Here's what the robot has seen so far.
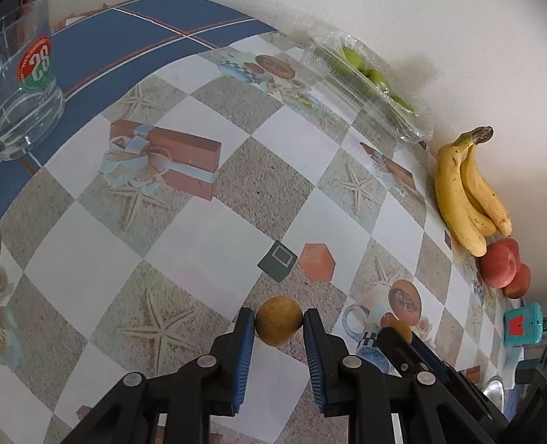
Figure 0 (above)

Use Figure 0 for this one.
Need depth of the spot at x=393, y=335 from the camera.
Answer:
14.7 cm
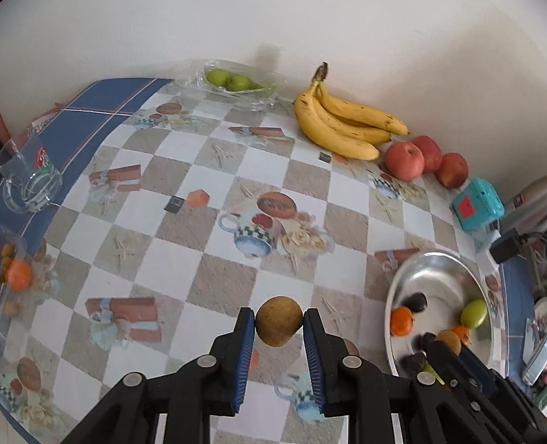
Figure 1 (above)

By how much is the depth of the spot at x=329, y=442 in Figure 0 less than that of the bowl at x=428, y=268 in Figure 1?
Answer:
18.2 cm
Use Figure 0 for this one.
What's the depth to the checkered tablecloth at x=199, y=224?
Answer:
15.3 cm
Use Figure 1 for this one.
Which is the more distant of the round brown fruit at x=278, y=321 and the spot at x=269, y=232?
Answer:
the spot at x=269, y=232
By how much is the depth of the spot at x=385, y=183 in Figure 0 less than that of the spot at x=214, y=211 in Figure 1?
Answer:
6.3 cm
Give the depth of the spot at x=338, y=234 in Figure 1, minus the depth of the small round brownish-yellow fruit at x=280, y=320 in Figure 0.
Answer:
20.5 cm
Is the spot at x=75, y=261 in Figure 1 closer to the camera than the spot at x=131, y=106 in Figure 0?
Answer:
no
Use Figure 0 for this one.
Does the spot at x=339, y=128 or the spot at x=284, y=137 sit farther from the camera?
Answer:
the spot at x=339, y=128
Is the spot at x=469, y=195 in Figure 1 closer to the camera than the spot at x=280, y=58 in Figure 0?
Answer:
no
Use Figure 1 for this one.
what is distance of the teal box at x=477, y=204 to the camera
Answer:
34.1 cm
